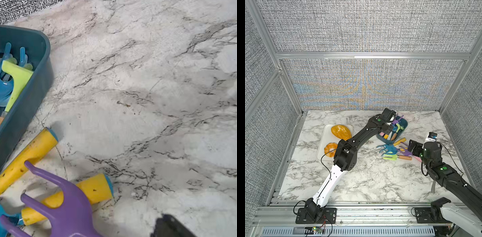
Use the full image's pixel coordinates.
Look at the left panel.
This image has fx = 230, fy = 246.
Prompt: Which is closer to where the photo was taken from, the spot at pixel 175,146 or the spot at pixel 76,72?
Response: spot at pixel 175,146

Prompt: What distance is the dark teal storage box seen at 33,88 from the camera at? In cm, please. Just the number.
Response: 28.9

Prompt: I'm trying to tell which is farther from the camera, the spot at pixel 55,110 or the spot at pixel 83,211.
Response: spot at pixel 55,110

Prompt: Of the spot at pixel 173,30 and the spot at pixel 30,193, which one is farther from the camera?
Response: spot at pixel 173,30

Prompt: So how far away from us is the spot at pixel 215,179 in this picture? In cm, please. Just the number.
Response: 28.2

